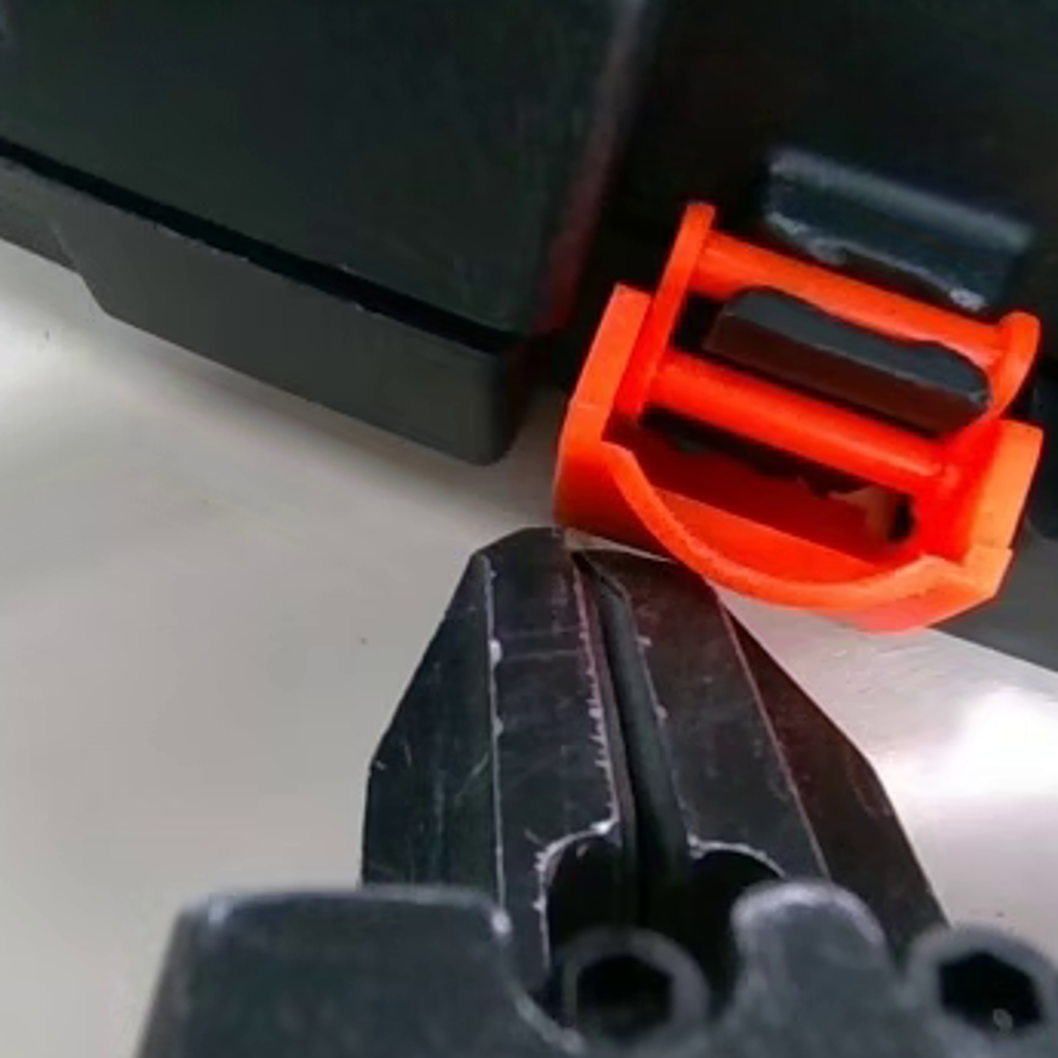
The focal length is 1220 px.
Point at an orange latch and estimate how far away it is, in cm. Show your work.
Location: (792, 427)
Opposite edges: (592, 353), (1021, 500)
Span in the image = sqrt((1021 - 592)^2 + (500 - 353)^2) = 453 px
Real span ≈ 2.8 cm
Distance from the camera = focal length * real span / span in the image = 1220 * 2.8 / 453 = 7.5 cm
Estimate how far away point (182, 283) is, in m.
0.10
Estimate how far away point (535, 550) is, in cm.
8.9
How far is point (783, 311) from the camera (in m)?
0.07
